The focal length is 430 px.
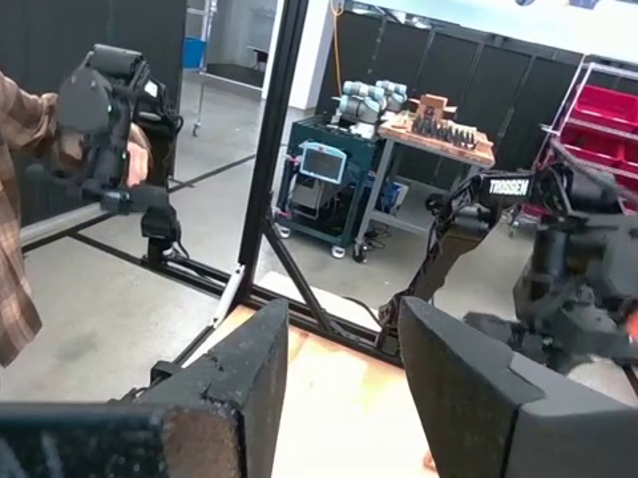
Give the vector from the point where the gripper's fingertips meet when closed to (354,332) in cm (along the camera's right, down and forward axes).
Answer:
(7.3, 19.5, 87.1)

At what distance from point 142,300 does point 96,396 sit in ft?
2.07

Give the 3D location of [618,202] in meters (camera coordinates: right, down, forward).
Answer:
(0.299, -0.036, 0.438)

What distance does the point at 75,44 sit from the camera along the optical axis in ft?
7.75

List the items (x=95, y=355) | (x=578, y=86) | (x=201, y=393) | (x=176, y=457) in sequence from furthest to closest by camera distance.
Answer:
(x=578, y=86) → (x=95, y=355) → (x=201, y=393) → (x=176, y=457)

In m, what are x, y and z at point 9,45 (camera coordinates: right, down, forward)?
(-1.532, -0.958, 2.036)

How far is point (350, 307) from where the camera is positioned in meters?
1.08

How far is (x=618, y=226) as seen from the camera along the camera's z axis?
419 millimetres

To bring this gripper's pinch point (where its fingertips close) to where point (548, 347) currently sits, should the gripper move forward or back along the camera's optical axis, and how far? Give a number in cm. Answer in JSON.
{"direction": "forward", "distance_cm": 38.5}

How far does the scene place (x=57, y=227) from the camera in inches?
99.83

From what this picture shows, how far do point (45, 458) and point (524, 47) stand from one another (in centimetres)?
480.2

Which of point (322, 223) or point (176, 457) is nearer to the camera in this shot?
point (176, 457)

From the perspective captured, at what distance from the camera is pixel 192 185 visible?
3570mm

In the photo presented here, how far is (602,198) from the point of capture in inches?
17.79

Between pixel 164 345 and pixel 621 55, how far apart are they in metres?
4.69

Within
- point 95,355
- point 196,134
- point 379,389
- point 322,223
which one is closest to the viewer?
point 379,389

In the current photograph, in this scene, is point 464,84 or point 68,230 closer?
point 68,230

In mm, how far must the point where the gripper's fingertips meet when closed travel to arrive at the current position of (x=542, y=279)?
446

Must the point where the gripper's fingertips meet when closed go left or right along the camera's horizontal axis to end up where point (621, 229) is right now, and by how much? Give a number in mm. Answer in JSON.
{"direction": "right", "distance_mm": 282}

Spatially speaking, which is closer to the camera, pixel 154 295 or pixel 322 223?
pixel 154 295

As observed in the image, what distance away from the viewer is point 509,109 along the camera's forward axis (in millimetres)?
4140

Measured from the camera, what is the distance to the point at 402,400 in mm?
843

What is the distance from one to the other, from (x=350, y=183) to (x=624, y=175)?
2690 mm

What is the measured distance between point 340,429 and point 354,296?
1.92 metres

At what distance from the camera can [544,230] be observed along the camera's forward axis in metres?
0.49

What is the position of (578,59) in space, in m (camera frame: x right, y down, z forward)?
(2.353, -1.634, 3.959)

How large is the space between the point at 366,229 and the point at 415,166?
1037 mm
